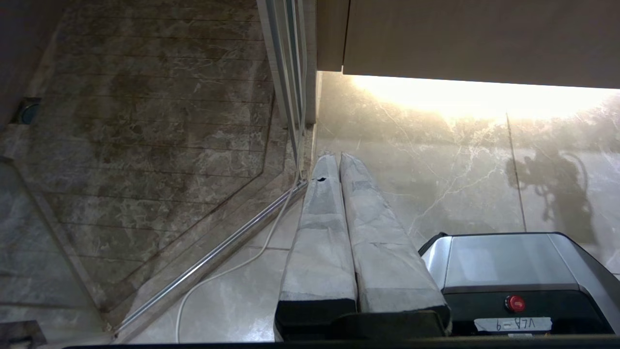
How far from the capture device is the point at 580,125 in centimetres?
80.2

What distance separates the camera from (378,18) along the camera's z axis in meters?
0.522

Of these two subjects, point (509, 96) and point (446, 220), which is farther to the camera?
point (509, 96)

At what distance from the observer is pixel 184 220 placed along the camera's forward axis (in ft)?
2.277

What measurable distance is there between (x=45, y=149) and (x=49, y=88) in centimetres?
18.7

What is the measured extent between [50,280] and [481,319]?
81.3 cm

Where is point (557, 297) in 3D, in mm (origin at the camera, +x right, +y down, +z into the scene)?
(366, 180, 454)

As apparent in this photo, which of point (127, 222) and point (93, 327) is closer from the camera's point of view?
point (93, 327)

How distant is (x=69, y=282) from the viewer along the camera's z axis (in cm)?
63.4

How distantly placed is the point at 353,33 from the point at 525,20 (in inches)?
10.82

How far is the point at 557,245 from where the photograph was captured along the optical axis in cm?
48.0

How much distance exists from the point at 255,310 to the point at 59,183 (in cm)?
53.7

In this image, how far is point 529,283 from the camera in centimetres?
46.0

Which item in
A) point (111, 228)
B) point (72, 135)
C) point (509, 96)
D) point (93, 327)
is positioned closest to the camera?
point (93, 327)

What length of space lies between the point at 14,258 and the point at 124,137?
33.5 centimetres

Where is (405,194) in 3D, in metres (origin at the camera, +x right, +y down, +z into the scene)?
(0.234, 0.046, 0.751)

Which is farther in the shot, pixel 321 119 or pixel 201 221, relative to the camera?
pixel 321 119

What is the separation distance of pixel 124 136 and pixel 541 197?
1.013 meters

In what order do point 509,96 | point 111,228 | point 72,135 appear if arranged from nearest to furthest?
1. point 111,228
2. point 72,135
3. point 509,96

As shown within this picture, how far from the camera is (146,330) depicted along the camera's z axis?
2.049 feet

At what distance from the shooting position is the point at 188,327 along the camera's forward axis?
62.7 centimetres

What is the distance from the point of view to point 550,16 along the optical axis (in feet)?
1.630

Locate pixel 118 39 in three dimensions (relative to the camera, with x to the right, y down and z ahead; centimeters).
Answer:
(-53.5, -38.5, 88.9)
